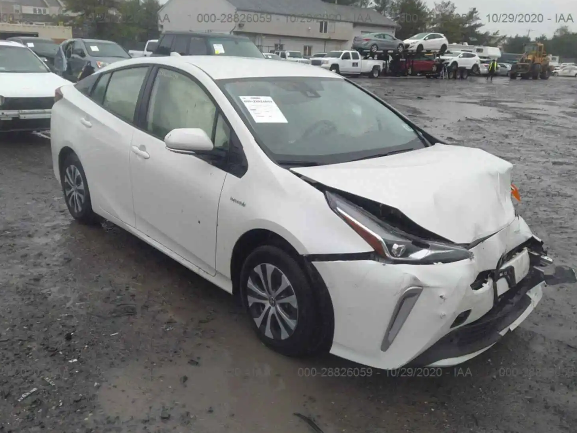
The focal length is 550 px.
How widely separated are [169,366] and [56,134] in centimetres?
307

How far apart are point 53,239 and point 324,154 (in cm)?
292

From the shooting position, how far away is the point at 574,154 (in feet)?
33.5

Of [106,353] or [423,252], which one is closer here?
[423,252]

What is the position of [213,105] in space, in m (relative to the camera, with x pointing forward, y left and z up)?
(3.74, 0.50, 0.75)

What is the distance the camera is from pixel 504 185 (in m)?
3.53

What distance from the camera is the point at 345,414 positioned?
291cm

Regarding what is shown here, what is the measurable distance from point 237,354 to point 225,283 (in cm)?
47

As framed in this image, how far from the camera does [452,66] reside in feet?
123

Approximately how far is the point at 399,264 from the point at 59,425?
1.86 metres

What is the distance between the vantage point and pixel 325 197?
3.00m

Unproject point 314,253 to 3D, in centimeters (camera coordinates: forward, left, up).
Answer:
(292, -14, -20)

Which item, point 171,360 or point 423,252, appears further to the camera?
point 171,360

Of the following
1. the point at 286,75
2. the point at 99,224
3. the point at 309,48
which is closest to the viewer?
the point at 286,75

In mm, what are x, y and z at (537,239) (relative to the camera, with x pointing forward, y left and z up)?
(3583, -1610, -147)

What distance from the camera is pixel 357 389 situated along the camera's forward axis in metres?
3.12

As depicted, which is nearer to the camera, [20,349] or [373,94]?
[20,349]

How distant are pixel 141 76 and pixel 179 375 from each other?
97.6 inches

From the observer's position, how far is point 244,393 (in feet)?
9.95

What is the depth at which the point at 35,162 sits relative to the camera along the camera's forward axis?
7980 millimetres

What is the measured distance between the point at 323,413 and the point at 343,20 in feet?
206

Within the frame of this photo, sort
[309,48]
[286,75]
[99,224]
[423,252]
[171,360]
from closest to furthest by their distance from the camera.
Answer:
[423,252] < [171,360] < [286,75] < [99,224] < [309,48]

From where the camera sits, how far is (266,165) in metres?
3.28
